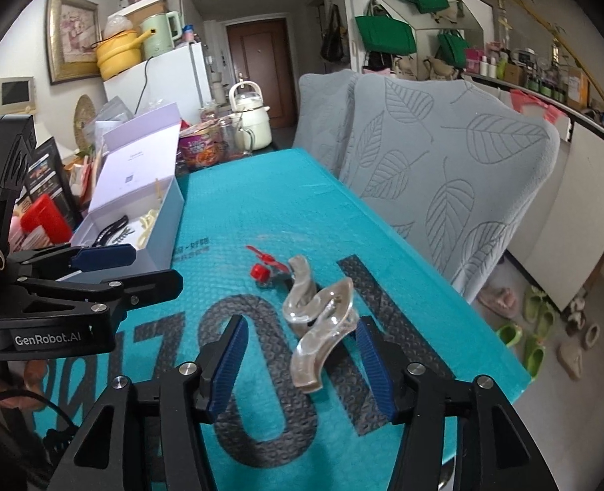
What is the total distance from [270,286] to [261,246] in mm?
68

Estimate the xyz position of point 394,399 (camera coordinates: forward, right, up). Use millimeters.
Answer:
(64, 30, -49)

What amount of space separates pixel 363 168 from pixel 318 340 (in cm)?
42.3

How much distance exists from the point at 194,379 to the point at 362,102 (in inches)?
22.22

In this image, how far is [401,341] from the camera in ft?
0.602

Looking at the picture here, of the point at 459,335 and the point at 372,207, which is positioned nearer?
the point at 459,335

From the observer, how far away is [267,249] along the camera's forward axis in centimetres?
30.0

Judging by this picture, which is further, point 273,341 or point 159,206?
point 159,206

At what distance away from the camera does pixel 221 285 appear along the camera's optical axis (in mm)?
260

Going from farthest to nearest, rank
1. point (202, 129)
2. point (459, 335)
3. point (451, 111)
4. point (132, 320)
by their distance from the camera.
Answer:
point (202, 129) > point (451, 111) > point (132, 320) > point (459, 335)

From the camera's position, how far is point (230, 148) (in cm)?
55.0

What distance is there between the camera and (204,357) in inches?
3.24

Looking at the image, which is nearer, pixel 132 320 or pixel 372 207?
pixel 132 320

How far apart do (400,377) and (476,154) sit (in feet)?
1.155

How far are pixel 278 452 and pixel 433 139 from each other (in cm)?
46.4

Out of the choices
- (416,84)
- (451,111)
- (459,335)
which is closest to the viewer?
(459,335)

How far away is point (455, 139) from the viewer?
0.313 meters

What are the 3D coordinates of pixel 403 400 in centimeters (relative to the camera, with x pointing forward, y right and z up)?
(6.3, 3.3, -5.0)

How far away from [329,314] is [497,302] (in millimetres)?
1206

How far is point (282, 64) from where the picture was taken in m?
3.119

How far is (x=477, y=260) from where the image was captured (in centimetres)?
29.0

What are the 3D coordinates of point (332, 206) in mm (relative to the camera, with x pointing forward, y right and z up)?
(351, 44, 57)

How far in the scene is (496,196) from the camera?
25.1cm
